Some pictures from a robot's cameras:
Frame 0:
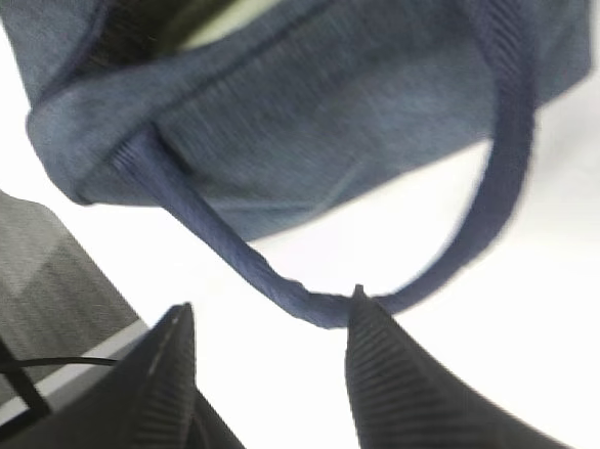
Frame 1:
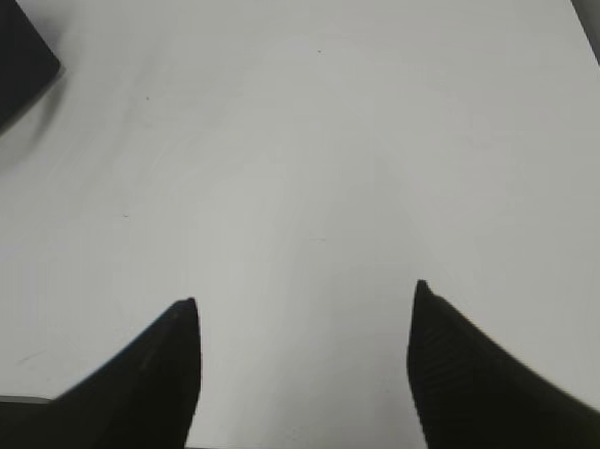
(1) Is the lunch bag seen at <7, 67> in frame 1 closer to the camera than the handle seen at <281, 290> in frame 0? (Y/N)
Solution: N
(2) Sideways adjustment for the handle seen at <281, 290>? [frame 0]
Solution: 0.5 cm right
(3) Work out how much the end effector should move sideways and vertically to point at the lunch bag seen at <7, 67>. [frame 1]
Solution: 24.8 cm left, 1.9 cm up
